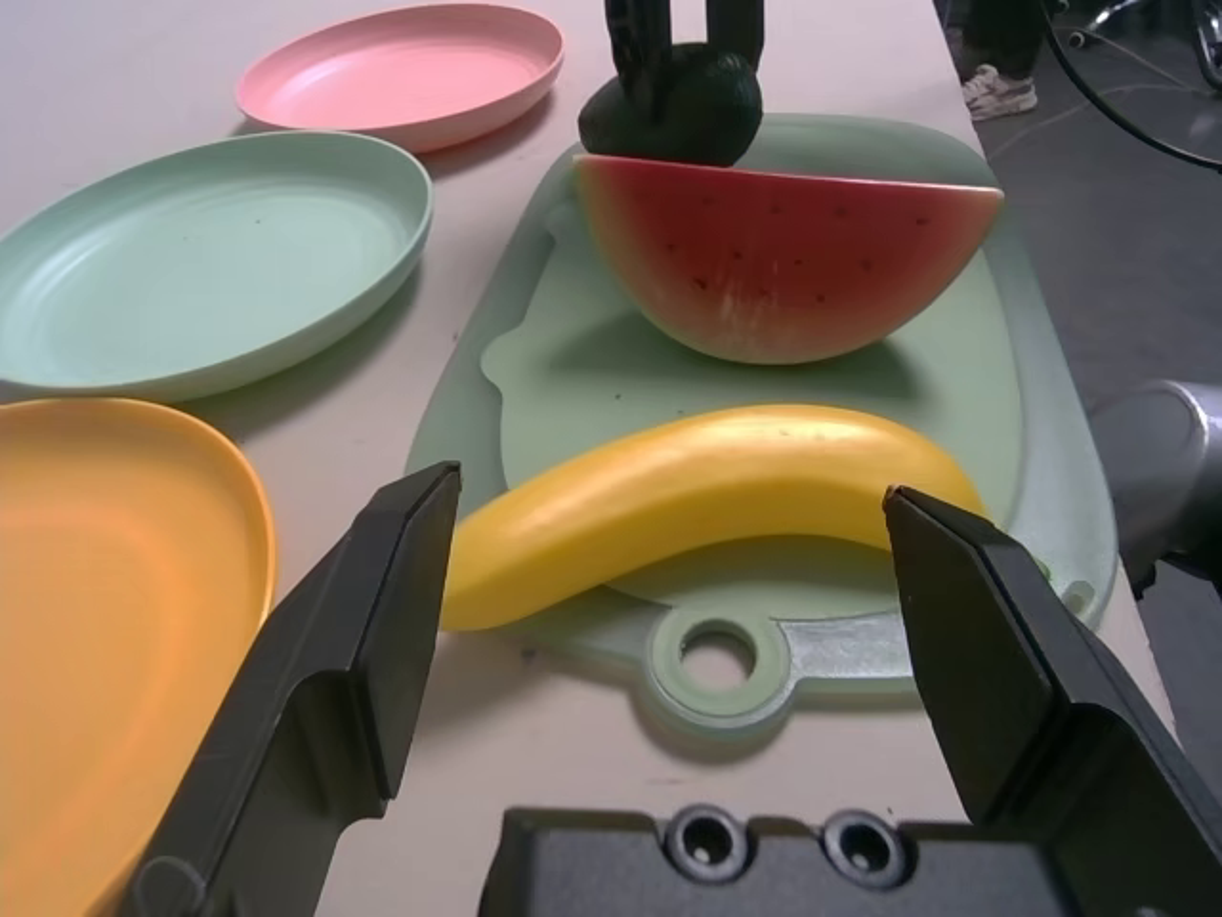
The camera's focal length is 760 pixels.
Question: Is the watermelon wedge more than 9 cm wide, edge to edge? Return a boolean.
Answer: false

